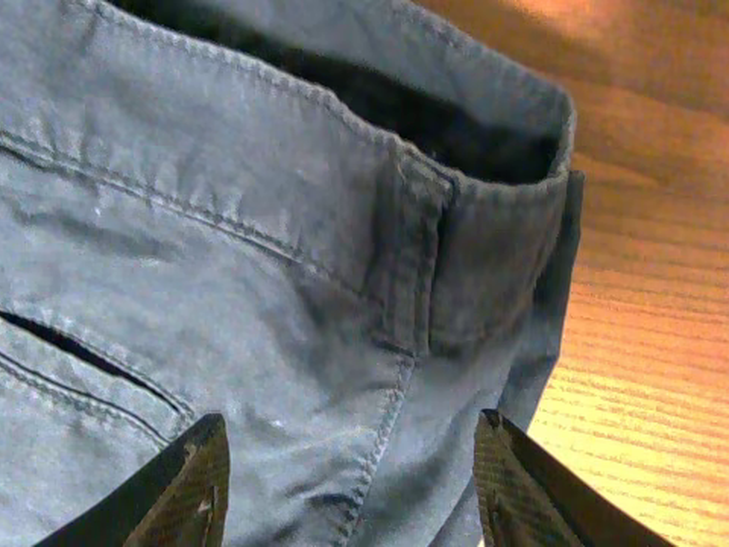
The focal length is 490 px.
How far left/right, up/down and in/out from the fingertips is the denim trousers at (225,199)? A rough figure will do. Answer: Left 3 cm, then up 3 cm, then forward 5 cm
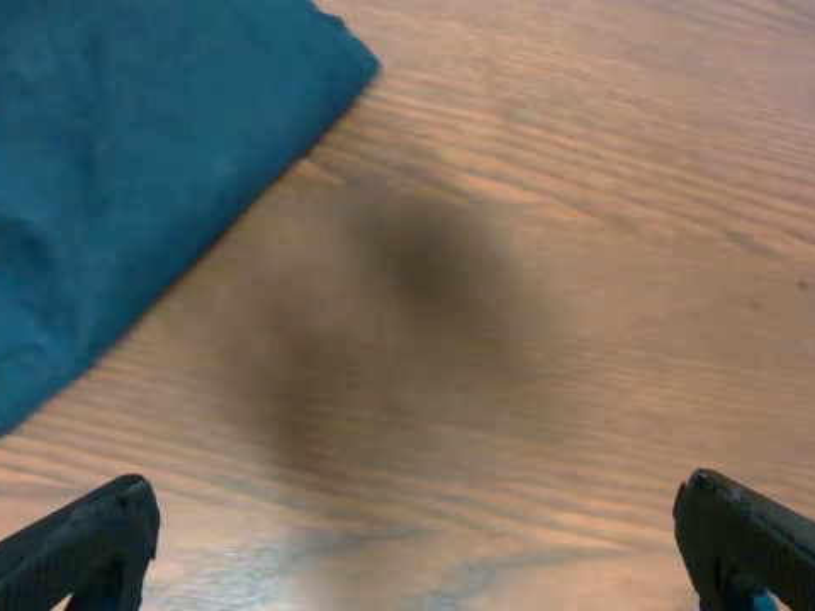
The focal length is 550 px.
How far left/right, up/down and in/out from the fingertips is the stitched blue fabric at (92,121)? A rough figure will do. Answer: Left 16 cm, then up 3 cm, then forward 22 cm
